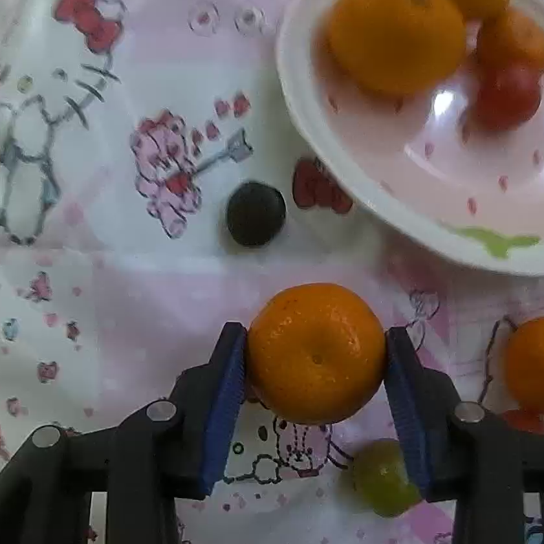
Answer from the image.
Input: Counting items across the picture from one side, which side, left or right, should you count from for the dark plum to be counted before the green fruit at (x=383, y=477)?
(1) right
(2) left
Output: 2
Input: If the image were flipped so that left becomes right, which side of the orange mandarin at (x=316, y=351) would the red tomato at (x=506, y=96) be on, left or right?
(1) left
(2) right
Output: 1
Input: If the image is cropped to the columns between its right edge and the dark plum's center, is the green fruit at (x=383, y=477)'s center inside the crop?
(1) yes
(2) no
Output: 1
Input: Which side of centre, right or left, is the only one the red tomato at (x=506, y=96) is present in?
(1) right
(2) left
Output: 1
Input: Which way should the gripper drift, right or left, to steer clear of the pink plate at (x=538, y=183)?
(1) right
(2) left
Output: 2
